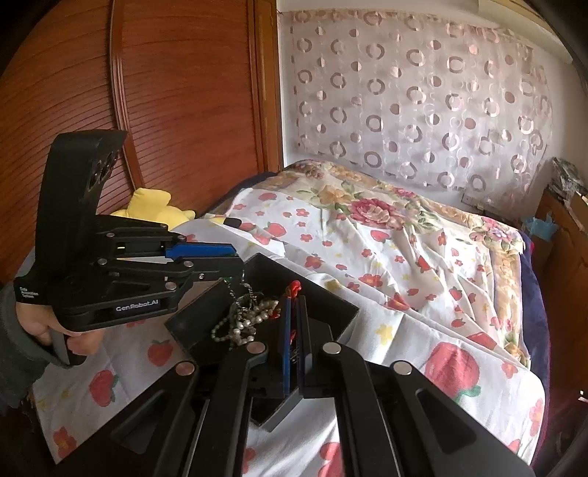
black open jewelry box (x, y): x=327, y=312
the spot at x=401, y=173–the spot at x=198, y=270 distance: 193.1 centimetres
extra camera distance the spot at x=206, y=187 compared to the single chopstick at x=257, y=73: No single chopstick in this image
